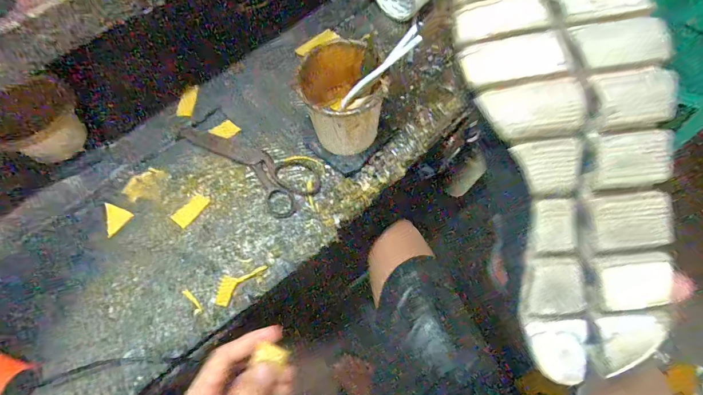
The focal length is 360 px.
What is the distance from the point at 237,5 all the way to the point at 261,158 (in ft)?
0.726

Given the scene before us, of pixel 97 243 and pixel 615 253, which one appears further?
pixel 97 243

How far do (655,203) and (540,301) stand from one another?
0.084m

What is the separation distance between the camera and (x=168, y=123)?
473mm

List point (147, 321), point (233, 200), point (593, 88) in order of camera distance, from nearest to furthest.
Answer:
point (593, 88)
point (147, 321)
point (233, 200)

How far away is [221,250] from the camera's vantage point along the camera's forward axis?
1.358 feet

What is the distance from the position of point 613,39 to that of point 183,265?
427 mm

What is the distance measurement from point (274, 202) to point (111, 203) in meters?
0.196

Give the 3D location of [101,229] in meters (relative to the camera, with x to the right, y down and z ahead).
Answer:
(-0.296, 0.038, 0.426)

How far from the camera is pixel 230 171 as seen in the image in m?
0.454

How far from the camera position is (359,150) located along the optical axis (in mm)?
430

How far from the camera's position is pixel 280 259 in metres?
0.414

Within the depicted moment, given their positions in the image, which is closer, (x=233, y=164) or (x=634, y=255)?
(x=634, y=255)

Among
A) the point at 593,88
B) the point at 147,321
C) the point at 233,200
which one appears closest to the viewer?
the point at 593,88

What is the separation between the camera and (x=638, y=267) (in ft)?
0.689

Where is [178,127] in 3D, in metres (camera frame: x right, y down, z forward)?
(-0.226, -0.092, 0.473)

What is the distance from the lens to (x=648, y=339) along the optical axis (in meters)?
0.217

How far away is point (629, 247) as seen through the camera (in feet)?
0.680

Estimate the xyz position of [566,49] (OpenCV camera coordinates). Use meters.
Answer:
(0.123, -0.084, 0.206)

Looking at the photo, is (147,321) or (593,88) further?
(147,321)

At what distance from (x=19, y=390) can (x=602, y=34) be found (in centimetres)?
55.6

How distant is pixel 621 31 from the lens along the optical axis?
0.655 feet
